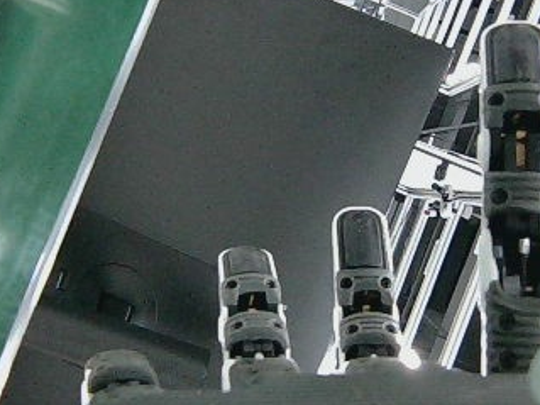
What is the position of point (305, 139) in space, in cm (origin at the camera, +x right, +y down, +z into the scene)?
(2.6, -4.6, 57.6)

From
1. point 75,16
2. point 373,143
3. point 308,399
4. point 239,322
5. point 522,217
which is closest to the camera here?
point 308,399

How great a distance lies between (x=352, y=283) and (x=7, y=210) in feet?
0.367

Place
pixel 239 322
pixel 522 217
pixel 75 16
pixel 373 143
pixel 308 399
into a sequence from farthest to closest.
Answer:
1. pixel 373 143
2. pixel 239 322
3. pixel 522 217
4. pixel 75 16
5. pixel 308 399

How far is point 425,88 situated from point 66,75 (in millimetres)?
428

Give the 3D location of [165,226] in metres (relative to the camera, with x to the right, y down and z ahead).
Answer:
(-0.080, 0.018, 0.605)

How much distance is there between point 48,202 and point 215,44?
40.2 cm

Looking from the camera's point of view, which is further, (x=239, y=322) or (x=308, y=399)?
(x=239, y=322)

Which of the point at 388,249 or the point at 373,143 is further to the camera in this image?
the point at 373,143

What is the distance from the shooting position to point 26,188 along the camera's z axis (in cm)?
16.2

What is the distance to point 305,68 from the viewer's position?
56.9 cm

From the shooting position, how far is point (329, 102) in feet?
1.866

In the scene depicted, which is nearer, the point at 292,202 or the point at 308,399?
the point at 308,399

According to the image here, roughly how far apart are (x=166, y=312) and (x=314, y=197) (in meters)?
0.145

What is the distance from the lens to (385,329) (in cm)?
22.7

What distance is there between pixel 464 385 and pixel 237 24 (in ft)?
1.658

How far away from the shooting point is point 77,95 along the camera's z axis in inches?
6.84

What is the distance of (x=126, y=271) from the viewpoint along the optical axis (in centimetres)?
61.5

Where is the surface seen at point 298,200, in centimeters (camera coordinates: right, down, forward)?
(2.2, -0.1, 58.3)

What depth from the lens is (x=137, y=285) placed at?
2.013ft

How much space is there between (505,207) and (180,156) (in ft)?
1.437

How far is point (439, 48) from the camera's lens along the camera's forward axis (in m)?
0.547

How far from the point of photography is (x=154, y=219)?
0.606 m
